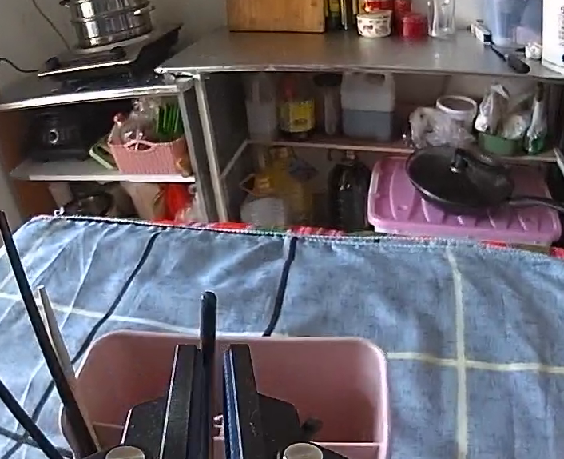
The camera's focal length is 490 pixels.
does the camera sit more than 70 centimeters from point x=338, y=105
yes
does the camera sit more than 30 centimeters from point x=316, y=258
yes
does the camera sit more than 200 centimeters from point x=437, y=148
no
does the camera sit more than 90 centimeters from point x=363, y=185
yes
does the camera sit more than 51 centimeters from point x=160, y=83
yes
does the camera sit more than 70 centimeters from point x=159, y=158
yes
